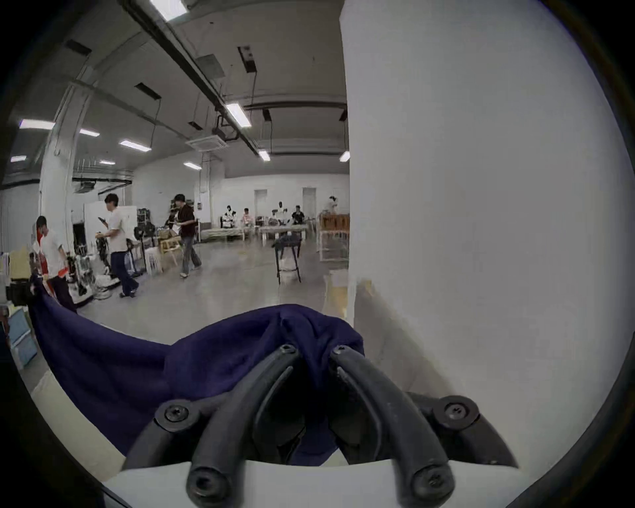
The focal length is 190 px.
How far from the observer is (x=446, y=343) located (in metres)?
0.28

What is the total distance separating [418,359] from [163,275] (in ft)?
14.93

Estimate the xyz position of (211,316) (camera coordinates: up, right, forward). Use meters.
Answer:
(-0.762, -1.319, 2.021)

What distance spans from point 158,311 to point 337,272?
299.6 centimetres

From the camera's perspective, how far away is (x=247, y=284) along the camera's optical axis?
295.0 cm

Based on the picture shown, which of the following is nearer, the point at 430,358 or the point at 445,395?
the point at 445,395

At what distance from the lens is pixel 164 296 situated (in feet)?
7.71

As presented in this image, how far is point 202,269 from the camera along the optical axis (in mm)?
3564

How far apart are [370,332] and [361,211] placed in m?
0.55

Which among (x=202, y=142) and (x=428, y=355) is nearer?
(x=428, y=355)

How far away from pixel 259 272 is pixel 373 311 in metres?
3.19

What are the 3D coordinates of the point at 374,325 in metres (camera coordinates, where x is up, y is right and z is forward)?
(-0.238, 0.191, 0.581)

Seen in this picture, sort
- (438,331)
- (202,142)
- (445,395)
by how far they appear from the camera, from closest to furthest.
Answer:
(445,395) → (438,331) → (202,142)

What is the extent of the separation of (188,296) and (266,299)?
1.30 meters

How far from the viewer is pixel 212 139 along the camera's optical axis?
160.26 inches

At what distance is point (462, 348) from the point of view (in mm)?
239

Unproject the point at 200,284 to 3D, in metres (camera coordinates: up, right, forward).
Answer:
(-0.523, -2.061, 2.887)

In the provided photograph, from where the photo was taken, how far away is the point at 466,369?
21.7 centimetres

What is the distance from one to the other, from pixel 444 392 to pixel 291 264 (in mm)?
2859

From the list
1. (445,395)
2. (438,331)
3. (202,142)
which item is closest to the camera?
(445,395)

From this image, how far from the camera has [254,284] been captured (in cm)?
294.7

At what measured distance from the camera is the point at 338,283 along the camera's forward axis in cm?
292.4
